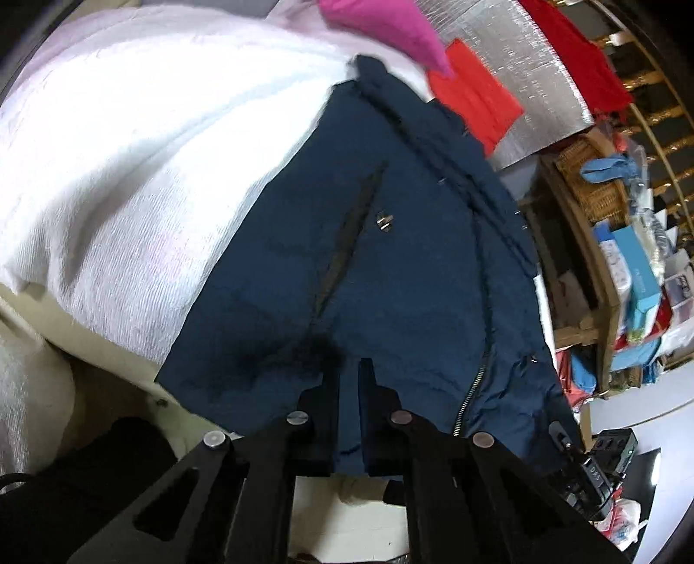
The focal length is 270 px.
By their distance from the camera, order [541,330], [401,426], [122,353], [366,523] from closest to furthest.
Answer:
[401,426]
[122,353]
[541,330]
[366,523]

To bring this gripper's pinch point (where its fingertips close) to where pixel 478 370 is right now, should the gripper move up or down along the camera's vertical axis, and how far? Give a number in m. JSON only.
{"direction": "down", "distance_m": 0.029}

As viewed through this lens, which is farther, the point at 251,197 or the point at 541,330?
the point at 541,330

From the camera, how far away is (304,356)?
0.127 meters

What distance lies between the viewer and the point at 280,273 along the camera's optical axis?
124 millimetres

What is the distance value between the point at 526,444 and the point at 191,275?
35.9 cm

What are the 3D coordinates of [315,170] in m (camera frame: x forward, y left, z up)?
(0.155, 0.019, 0.081)

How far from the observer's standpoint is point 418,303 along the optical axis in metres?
0.169

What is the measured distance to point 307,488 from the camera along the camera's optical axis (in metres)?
0.494

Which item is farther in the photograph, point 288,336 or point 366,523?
point 366,523

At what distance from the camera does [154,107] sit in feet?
0.356

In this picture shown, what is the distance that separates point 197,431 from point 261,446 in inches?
15.13

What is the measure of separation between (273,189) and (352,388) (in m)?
0.119

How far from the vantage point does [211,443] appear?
2.35 inches

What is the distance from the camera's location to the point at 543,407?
0.248 metres

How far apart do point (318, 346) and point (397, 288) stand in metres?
0.062

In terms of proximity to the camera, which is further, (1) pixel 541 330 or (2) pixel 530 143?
(2) pixel 530 143

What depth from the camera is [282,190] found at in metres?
0.139

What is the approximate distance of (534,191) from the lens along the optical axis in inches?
40.22

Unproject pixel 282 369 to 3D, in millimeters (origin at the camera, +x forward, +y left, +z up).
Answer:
(121, 30, -34)

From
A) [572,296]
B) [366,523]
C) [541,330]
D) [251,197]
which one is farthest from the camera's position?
[572,296]

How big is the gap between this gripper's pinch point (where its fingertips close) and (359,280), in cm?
4.7

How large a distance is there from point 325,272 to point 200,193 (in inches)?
3.36

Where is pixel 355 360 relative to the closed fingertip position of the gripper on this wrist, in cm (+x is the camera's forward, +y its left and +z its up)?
(0.8, -0.5, 0.1)

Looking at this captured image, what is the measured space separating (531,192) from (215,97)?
1.428m

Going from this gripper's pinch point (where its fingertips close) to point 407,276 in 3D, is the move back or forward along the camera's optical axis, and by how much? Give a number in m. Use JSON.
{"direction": "forward", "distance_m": 0.038}

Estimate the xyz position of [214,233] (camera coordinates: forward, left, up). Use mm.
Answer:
(128, 71, 35)
